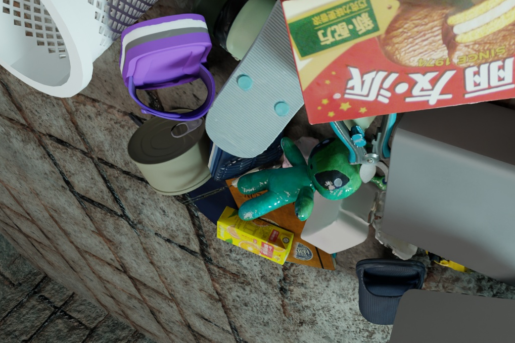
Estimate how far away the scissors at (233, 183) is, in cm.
68.7
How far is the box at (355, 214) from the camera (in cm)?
63.8
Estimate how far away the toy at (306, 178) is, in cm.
58.7
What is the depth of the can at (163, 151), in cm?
74.4
